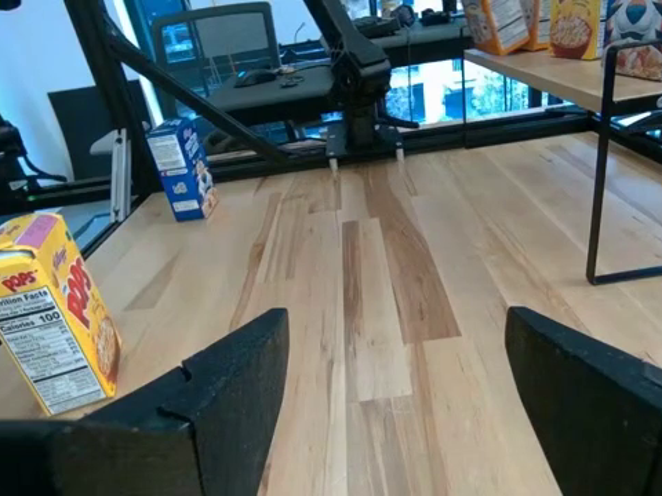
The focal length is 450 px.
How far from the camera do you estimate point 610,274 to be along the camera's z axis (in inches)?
13.96

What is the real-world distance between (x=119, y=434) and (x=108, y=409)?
0.020 m

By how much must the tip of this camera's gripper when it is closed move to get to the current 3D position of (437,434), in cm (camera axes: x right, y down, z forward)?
(4.5, 9.1, 14.9)

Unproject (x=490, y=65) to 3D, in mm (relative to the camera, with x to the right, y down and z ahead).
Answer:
(193, -222, 528)

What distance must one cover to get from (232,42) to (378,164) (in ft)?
4.169

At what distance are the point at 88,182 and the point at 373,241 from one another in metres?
0.580

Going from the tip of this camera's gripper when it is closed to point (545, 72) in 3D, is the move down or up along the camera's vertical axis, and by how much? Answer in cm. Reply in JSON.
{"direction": "up", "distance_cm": 18.5}

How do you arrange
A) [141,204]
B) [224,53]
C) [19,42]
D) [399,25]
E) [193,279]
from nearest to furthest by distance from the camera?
[193,279], [141,204], [399,25], [224,53], [19,42]

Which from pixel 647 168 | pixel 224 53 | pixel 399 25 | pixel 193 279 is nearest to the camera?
pixel 193 279

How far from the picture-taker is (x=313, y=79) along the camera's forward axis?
1170 millimetres

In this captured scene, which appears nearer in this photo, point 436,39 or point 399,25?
point 436,39

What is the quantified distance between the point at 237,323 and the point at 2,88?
3.629 metres

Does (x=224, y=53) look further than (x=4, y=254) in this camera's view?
Yes

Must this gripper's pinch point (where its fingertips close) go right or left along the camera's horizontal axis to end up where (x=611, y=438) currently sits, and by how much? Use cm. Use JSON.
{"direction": "right", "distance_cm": 2.4}

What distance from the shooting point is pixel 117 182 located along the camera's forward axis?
0.697m

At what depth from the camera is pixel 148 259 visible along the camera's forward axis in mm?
539

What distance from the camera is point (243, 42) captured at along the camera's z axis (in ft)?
5.592

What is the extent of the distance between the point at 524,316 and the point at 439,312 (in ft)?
0.883

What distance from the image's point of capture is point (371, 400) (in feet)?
0.951

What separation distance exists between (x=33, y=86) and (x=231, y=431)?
4.109 meters

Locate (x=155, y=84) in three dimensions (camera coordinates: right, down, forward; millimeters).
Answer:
(-260, -243, 682)

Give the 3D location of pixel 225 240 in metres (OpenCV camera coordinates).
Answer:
(-0.126, -0.009, 0.551)

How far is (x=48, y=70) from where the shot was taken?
3.376 meters

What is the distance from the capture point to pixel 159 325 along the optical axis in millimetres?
411

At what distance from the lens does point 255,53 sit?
1.718 meters

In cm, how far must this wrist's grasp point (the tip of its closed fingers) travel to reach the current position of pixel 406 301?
27.6

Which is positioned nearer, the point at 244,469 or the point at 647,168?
the point at 244,469
